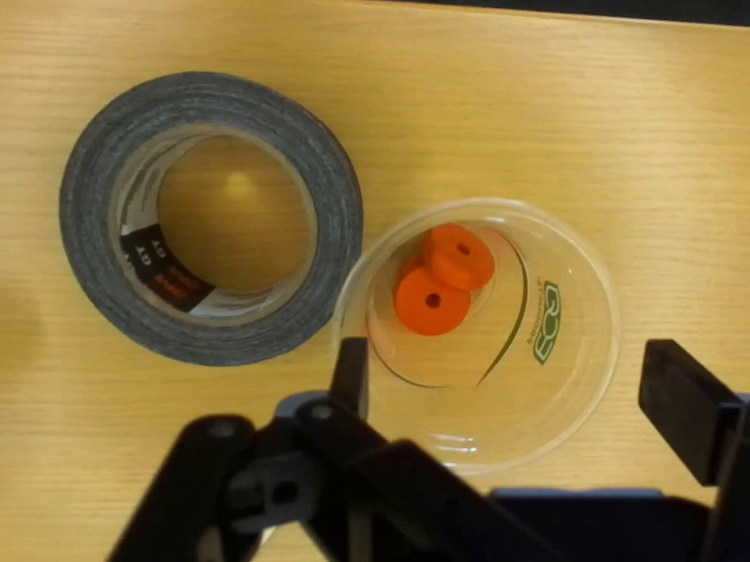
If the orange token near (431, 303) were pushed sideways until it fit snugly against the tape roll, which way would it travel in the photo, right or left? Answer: left
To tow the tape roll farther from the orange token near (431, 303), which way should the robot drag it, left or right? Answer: left
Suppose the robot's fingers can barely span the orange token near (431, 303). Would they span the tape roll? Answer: no
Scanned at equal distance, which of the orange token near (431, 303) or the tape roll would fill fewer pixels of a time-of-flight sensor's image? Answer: the orange token
